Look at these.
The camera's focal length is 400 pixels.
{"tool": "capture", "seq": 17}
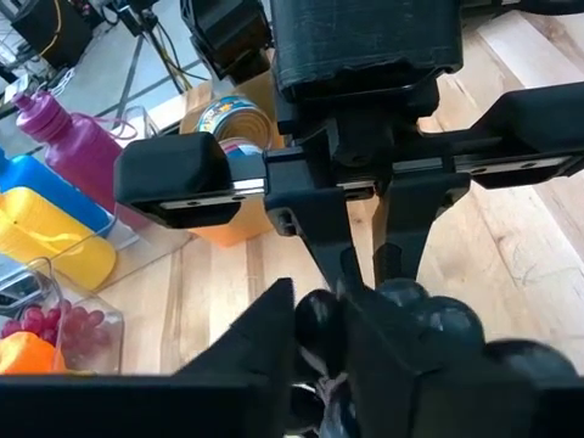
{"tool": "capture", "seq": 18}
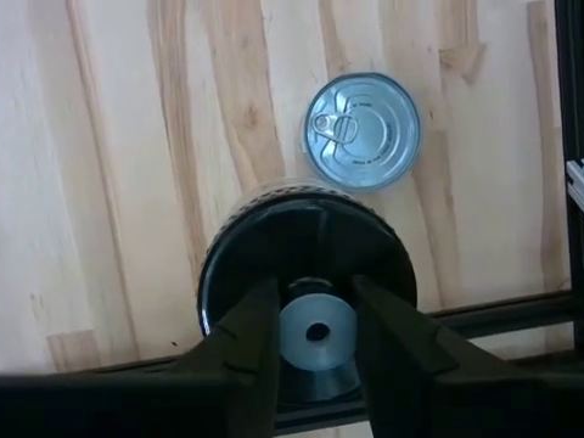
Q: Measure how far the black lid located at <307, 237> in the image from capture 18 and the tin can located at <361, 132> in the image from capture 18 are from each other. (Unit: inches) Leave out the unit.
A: 7.4
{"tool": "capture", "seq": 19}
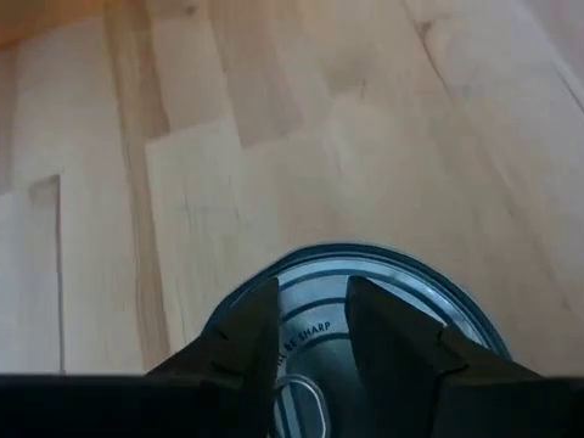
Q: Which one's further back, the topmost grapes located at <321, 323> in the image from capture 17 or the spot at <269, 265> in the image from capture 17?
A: spot at <269, 265> in the image from capture 17
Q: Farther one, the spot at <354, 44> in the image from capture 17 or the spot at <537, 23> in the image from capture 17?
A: spot at <537, 23> in the image from capture 17
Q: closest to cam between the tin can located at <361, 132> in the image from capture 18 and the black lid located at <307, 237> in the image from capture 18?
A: black lid
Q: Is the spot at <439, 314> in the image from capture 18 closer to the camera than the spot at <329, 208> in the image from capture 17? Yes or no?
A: no
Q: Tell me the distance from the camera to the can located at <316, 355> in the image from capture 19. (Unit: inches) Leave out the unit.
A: 4.6
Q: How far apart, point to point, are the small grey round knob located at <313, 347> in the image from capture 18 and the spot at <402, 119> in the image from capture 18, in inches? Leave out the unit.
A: 9.0
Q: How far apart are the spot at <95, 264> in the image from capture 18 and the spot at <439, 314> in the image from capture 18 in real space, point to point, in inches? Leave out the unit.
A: 11.3
